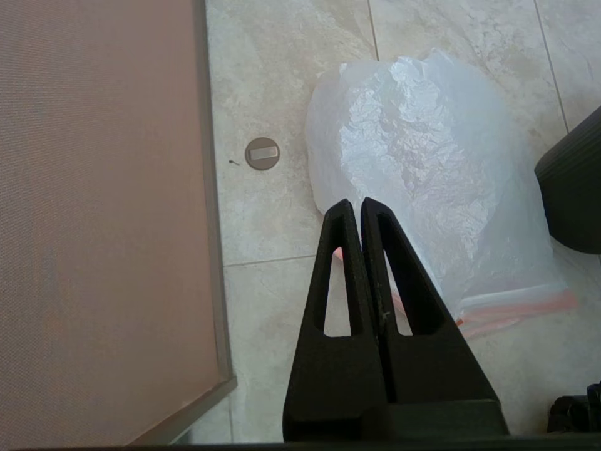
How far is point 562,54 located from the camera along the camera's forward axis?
743 millimetres

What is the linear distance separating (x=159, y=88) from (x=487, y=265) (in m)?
0.493

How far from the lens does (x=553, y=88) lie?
2.380 feet

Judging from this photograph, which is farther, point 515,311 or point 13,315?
point 515,311

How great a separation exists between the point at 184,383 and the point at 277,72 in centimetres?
53.9

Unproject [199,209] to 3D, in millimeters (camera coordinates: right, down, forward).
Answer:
(-143, -22, 587)

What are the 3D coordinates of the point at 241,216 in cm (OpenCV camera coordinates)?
(-9.8, -1.4, 68.0)

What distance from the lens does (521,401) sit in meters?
0.598

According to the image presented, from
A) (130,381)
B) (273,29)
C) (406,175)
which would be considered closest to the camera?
(130,381)

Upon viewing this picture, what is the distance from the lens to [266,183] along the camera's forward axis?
0.693 metres

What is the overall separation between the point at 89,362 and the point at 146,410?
0.320ft

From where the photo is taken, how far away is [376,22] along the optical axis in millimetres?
767

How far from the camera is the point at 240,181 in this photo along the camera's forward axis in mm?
695

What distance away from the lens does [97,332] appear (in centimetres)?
32.2

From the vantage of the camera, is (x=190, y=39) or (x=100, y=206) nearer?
(x=100, y=206)

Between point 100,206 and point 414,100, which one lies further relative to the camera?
point 414,100

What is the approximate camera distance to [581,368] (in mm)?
605

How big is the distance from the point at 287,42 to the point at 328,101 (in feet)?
0.870

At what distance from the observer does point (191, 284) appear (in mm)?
515

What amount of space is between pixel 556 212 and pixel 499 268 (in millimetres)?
138

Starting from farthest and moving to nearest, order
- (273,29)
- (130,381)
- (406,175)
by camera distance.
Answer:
(273,29), (406,175), (130,381)

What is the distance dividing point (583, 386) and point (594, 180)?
32.7 centimetres

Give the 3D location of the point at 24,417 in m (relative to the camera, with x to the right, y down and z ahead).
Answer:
(-0.162, 0.113, 0.247)
